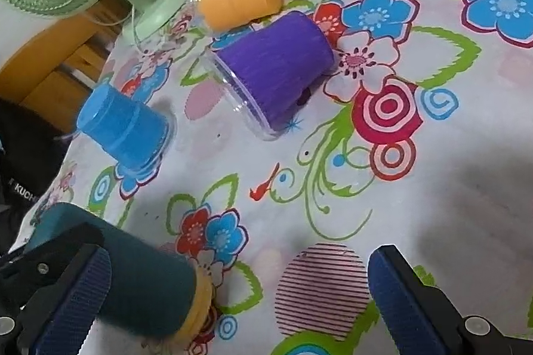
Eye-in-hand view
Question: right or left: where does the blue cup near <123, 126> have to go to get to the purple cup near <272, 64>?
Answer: Right.

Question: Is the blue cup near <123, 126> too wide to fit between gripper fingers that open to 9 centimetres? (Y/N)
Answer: N.

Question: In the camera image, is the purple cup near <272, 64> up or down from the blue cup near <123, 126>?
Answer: Up.

